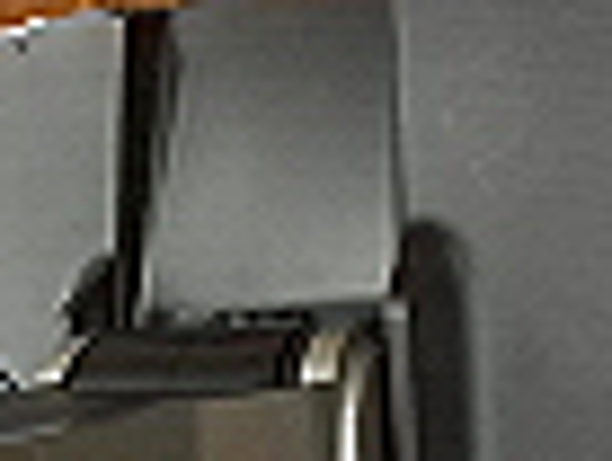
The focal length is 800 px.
Pixel <22, 288> has a depth from the camera of 531 mm.
Looking at pixel <297, 456> and pixel <447, 226>, the one further back is pixel <447, 226>.
Measured in 3D, the distance from pixel <412, 190> to pixel <447, 350> is 90 mm.
Pixel <412, 190> is at a depth of 441 mm.
